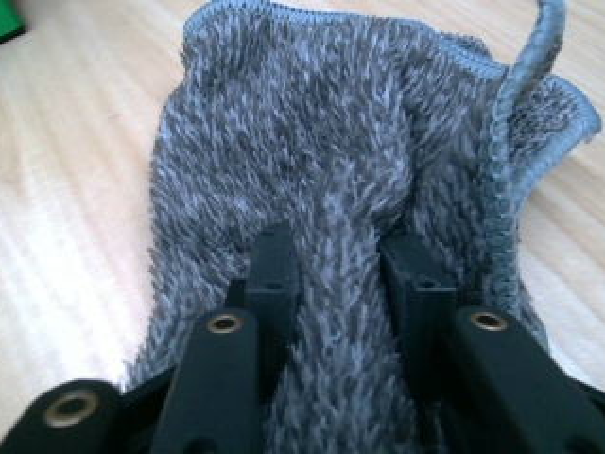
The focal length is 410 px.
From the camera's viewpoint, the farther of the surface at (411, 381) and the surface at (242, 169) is the surface at (242, 169).
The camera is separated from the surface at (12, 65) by 157 millimeters.
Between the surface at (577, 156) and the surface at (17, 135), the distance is 192 millimeters.
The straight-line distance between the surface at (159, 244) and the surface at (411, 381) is 65 millimeters.
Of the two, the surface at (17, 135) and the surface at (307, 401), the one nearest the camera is the surface at (307, 401).
